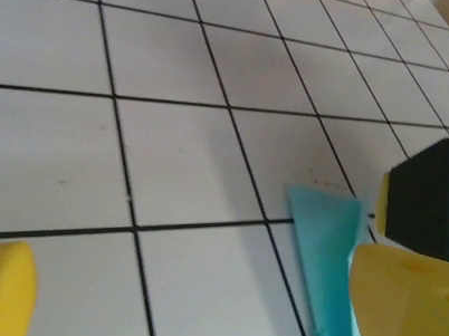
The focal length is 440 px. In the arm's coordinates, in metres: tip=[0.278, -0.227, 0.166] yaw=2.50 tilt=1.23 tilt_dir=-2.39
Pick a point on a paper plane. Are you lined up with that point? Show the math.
Paper plane: at (330, 264)
Where the gripper would land, going straight down: below the image
Error right in the image ~ 0.186 m
Error up in the image ~ 0.087 m
Image right, in the arm's axes = (cos(yaw), sin(yaw)) = (cos(2.50), sin(2.50)) = (-0.801, 0.598)
Image up, in the arm's axes = (-sin(yaw), cos(yaw)) = (-0.598, -0.801)
Move = error right * image right + error up * image up = 0.186 * (-0.801, 0.598) + 0.087 * (-0.598, -0.801) = (-0.201, 0.042) m
Goal = tip + move = (0.278, -0.227) + (-0.201, 0.042) = (0.077, -0.185) m
Distance to move = sqrt((-0.201)**2 + 0.042**2) = 0.205 m
Lined up (within 0.02 m)? 0.205 >= 0.02, so no
